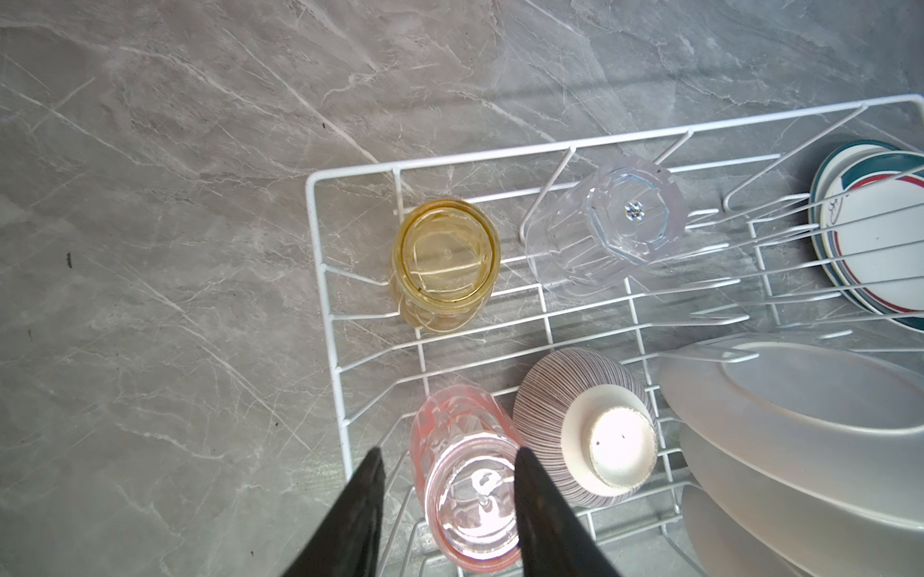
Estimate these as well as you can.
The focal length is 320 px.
the dish rack at column 758, row 287 is the destination; in depth from the camera, the plate at column 816, row 413 goes farther
For the plate at column 816, row 413 to be centred across the width of the image, it must move to the left.
In image terms, the vertical direction the dish rack at column 758, row 287 must move to reach the plate at column 816, row 413 is down.
With the camera unmoved, the horizontal direction the dish rack at column 758, row 287 must move in to be centred is left.
